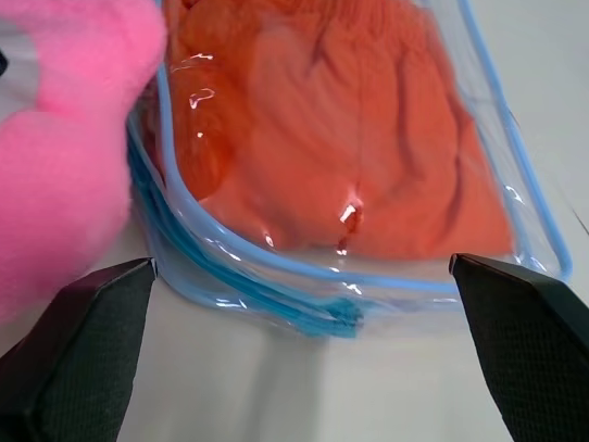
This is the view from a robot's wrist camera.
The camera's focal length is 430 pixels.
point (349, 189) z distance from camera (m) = 0.15
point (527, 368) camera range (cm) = 7
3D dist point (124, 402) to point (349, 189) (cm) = 10
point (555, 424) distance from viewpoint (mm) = 66
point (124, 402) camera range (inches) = 3
